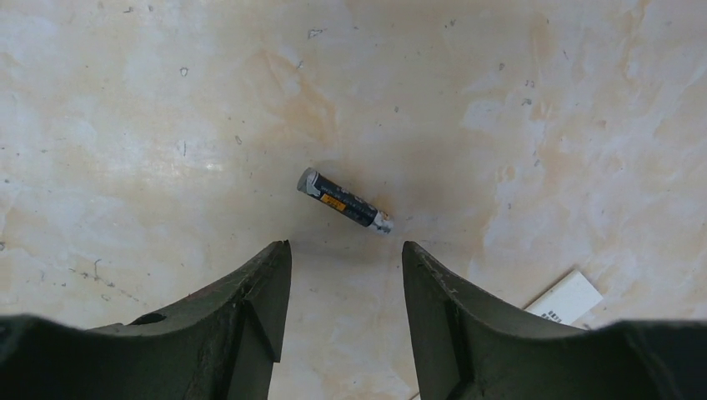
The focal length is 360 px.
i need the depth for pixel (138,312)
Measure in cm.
Approx. 15.9 cm.
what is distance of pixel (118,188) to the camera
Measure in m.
Approx. 0.135 m.
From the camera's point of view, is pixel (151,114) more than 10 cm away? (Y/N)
Y.
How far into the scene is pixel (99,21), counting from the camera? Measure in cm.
Approx. 11.3 cm.
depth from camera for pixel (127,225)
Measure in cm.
Approx. 14.2 cm.
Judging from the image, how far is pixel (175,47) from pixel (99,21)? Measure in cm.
Approx. 2.3 cm.
